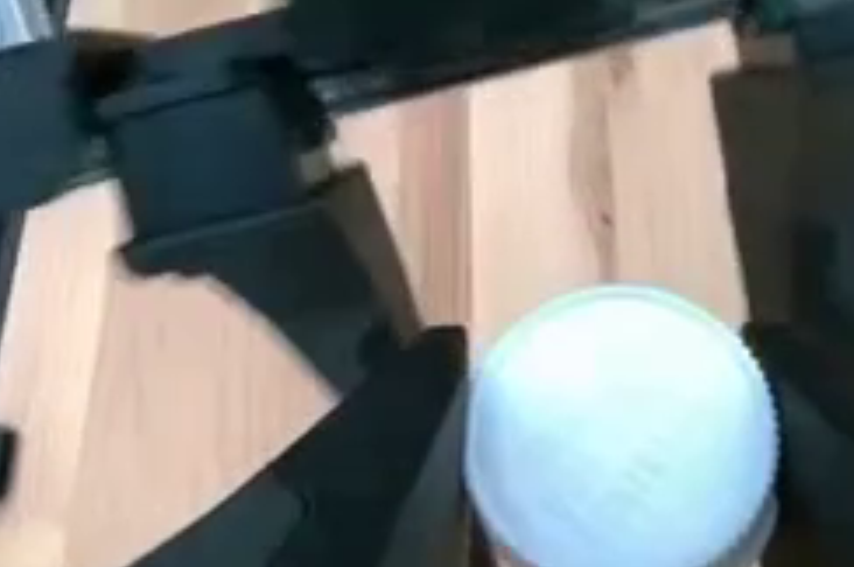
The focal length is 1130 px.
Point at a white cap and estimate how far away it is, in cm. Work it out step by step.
Location: (624, 435)
Opposite edges: (479, 355), (763, 547)
Span in pixels = √((763 − 479)² + (547 − 355)²) = 343 px
Actual span ≈ 2.8 cm
Distance from the camera = focal length × actual span ÷ span in pixels = 1130 × 2.8 ÷ 343 = 9.2 cm
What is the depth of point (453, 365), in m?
0.094
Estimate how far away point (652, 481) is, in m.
0.091
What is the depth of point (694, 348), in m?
0.096
